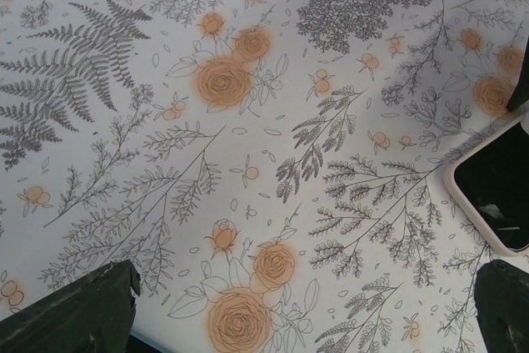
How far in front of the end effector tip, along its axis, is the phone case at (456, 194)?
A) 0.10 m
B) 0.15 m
B
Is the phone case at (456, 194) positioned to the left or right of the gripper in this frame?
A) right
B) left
A
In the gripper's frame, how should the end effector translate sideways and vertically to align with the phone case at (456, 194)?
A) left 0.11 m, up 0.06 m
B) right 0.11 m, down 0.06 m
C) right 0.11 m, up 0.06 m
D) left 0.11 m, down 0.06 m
B
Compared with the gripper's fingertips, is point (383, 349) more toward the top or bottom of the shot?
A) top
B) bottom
B
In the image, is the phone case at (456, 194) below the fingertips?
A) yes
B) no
B
